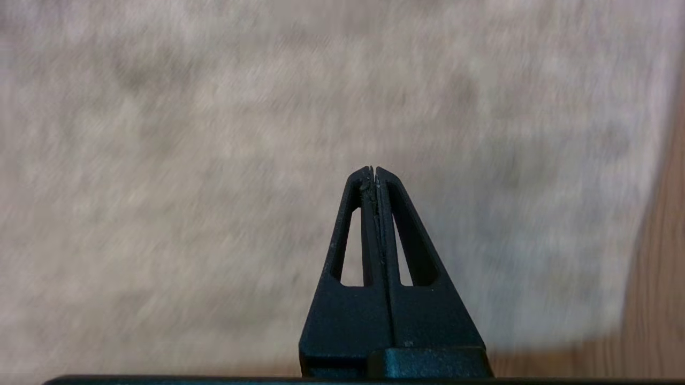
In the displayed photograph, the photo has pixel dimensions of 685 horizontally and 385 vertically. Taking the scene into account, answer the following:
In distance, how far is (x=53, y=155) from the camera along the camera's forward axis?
31.8 centimetres

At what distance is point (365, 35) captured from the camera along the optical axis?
0.282 metres

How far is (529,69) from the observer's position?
0.290 metres

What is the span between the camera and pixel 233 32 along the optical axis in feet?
0.924

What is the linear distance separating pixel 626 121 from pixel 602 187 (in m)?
0.062

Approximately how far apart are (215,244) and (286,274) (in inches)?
3.04

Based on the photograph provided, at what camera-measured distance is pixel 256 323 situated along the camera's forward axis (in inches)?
15.15

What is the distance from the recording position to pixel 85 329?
39.1cm

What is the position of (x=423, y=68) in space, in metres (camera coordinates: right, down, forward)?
(0.068, -0.111, 0.290)

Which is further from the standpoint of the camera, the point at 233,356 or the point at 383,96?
the point at 233,356

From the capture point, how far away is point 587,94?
0.972ft

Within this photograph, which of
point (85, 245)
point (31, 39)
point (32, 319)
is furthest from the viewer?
point (32, 319)

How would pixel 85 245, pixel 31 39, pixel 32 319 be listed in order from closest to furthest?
pixel 31 39
pixel 85 245
pixel 32 319

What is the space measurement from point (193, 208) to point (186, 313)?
0.128 meters

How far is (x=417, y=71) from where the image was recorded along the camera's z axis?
0.291 m

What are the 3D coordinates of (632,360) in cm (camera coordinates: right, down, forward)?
(34.9, 19.3, 41.6)

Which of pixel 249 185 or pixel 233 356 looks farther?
pixel 233 356

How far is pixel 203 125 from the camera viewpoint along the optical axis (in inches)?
12.13

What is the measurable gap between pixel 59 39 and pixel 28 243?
0.686 feet

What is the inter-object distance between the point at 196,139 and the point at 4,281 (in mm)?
275

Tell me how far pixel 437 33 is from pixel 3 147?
40.0 cm

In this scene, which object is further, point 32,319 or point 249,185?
point 32,319

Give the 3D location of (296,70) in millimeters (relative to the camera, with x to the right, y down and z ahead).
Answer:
(-39, -110, 292)
